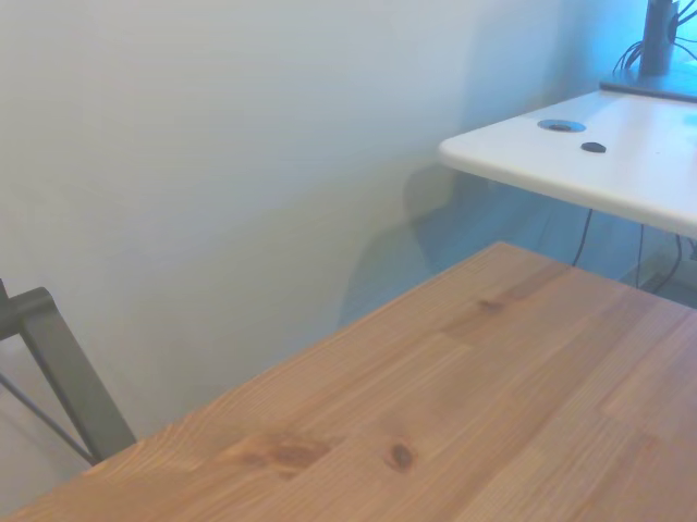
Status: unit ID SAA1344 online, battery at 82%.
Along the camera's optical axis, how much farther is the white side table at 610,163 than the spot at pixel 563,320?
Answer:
The white side table at 610,163 sits 0.296 meters further back.
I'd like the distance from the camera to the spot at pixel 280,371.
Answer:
Maybe 0.460 meters.
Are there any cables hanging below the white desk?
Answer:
Yes, a few dark ones.
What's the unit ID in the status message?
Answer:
SAA1344
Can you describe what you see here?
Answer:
A wooden tabletop with visible grain fills the foreground, set beside a plain pale wall. Behind it on the right is a white desk with rounded corners, holding a dark stand with cables. Part of a dark grey frame shows at the left edge.
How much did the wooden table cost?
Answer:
I can't tell from the photo.
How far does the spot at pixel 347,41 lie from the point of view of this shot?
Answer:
Somewhere near 0.814 meters.
